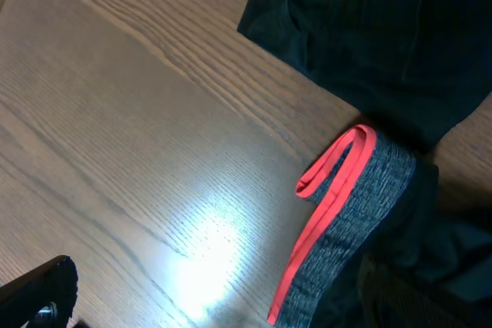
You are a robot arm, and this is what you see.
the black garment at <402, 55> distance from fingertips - 9 in.
